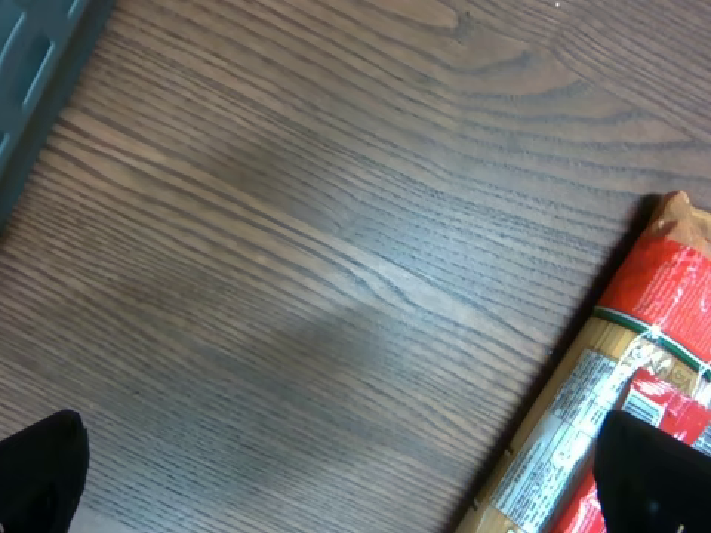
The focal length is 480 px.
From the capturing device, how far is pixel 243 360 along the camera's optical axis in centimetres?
21.8

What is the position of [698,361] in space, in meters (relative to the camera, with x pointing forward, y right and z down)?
(0.211, 0.146, 0.041)

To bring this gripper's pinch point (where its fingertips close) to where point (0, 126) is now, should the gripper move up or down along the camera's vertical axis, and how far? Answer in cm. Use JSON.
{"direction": "up", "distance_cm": 8.1}

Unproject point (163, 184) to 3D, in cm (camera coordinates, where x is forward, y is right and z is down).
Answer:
(21.4, -8.7, -3.7)

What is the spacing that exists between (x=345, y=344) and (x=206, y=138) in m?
0.114

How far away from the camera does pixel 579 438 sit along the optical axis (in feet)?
0.675

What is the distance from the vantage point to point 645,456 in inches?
3.05

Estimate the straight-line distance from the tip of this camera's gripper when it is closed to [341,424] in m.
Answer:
0.134

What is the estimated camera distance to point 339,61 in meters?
0.224

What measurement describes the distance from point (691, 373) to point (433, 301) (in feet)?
0.368

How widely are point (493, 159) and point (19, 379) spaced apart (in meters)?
0.240

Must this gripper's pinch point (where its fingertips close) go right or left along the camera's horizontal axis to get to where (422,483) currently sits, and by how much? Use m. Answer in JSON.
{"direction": "right", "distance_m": 0.037}

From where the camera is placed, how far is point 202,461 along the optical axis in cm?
21.6

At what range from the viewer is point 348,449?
0.224 m

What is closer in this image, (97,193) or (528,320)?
(97,193)

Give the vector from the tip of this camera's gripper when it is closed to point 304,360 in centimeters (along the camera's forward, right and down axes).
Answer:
(12.7, -1.8, 1.0)

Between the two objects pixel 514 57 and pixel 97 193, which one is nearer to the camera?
pixel 97 193

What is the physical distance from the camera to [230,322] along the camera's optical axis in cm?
21.8

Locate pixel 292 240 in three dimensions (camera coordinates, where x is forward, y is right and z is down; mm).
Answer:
(221, -29, -12)

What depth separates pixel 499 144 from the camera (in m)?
0.233

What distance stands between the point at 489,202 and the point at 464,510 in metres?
0.147

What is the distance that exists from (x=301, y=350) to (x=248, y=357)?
2.5 centimetres

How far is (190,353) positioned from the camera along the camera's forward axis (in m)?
0.216

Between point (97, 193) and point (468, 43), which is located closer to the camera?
point (97, 193)
